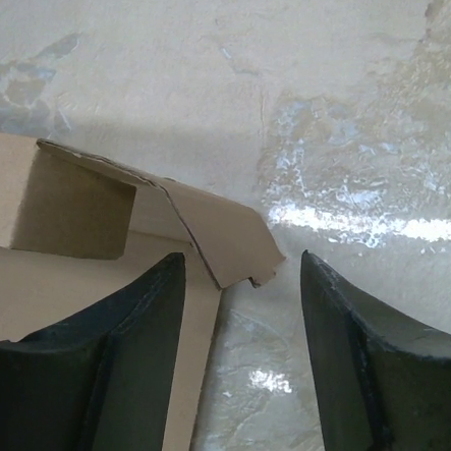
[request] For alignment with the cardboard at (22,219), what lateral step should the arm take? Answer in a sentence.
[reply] The lateral shift required before the jaws line up with the cardboard is 5.5 centimetres to the left.
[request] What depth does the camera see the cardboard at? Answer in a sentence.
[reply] The distance between the lens and the cardboard is 10.2 centimetres.
